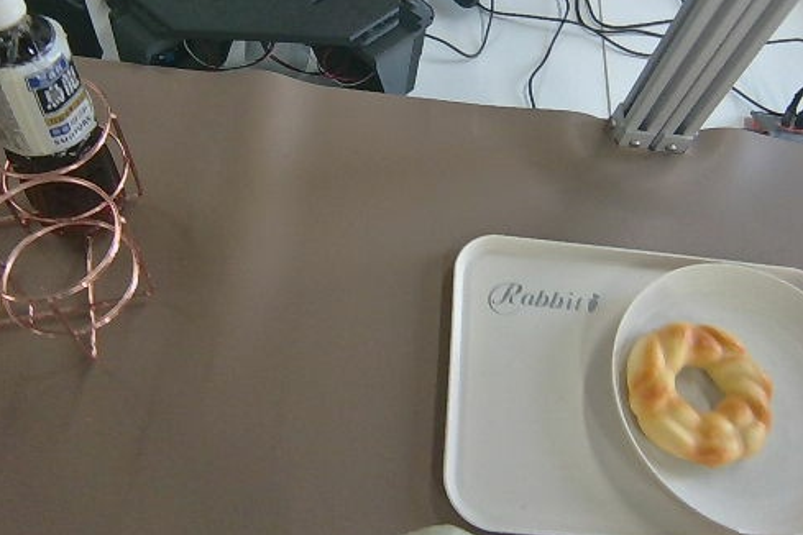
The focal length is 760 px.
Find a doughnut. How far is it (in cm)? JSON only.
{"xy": [718, 437], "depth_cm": 52.0}
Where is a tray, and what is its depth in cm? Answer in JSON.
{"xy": [539, 461], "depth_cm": 52.9}
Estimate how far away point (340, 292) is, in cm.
58.1
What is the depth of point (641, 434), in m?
0.540
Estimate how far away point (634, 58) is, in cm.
87.9
